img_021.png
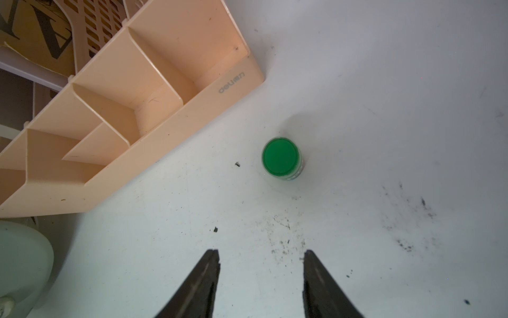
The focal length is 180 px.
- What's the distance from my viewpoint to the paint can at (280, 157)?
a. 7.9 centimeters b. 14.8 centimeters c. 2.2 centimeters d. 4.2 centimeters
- b
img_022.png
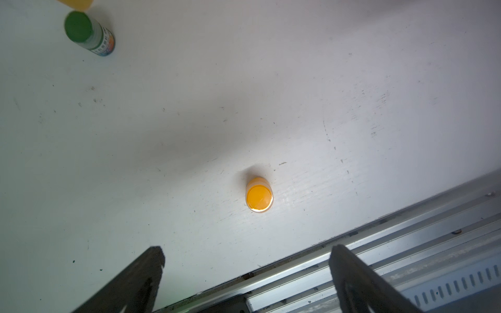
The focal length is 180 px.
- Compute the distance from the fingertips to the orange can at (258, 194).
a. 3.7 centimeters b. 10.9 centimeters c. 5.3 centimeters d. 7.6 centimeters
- b
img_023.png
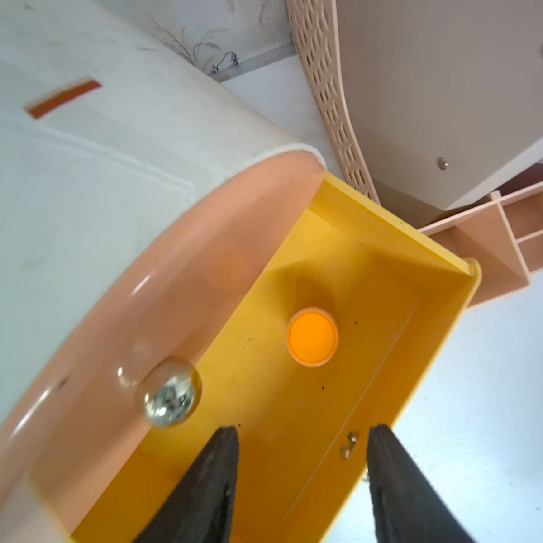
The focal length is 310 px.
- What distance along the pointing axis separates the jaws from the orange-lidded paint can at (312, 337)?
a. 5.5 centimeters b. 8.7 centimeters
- b
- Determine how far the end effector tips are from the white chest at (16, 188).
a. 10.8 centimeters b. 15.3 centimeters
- a
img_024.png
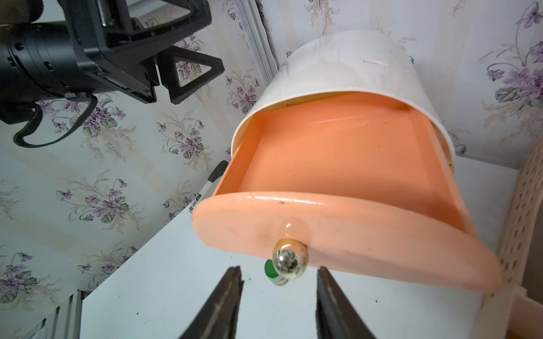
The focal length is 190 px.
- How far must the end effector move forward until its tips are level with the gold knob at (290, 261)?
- 1.7 centimeters
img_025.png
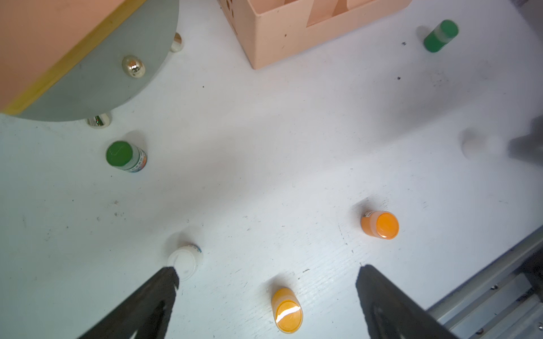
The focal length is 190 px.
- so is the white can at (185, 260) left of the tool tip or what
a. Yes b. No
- a
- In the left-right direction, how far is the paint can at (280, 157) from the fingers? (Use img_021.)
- 1.9 centimeters right
